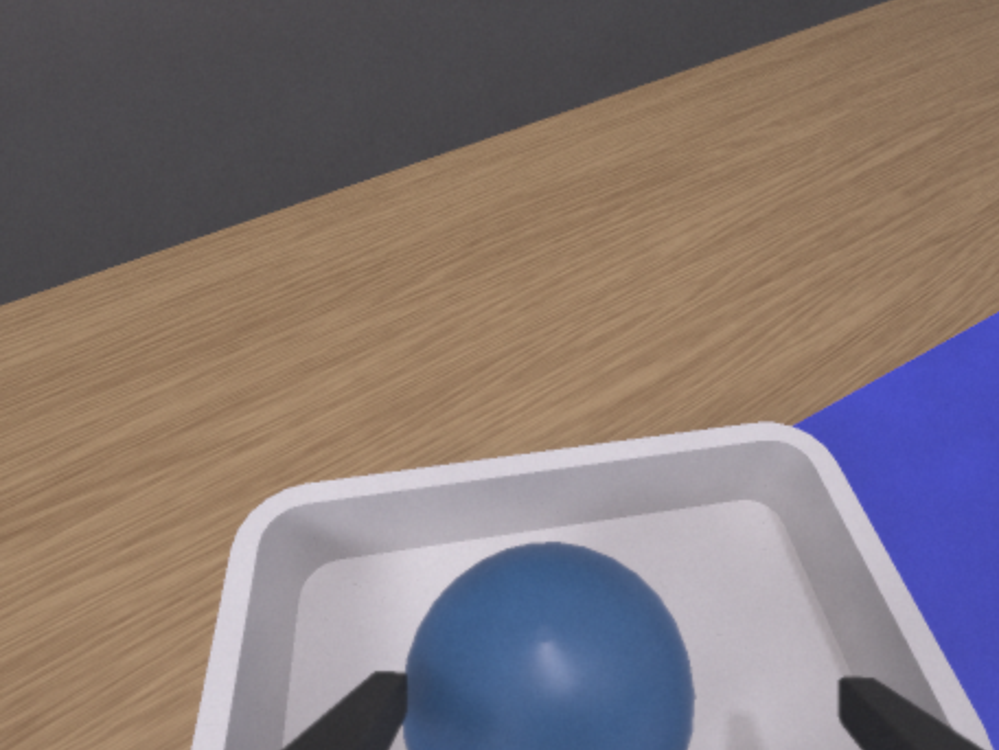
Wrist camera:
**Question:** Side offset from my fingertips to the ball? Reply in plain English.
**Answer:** Maybe 1.4 centimeters left.

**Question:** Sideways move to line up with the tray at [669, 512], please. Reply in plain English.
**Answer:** Something like 2.4 centimeters right.

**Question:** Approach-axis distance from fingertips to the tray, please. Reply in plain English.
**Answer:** Close to 9.2 centimeters.

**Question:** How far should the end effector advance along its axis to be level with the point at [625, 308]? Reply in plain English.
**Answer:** Approximately 17.2 centimeters.

